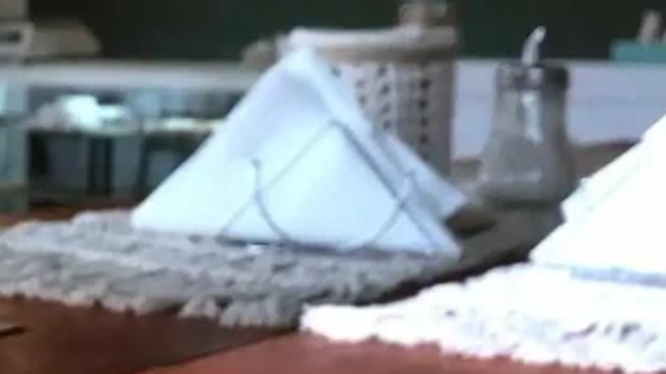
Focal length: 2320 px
Kindly provide the distance between the white lace placemat at (x=153, y=265) and the folded white napkin at (x=306, y=175). Measure in cm. Roughly is fine.
Answer:
Roughly 10 cm.
The folded white napkin at (x=306, y=175) — depth? Measure in cm. Roughly is fine.
Answer:
Roughly 119 cm.
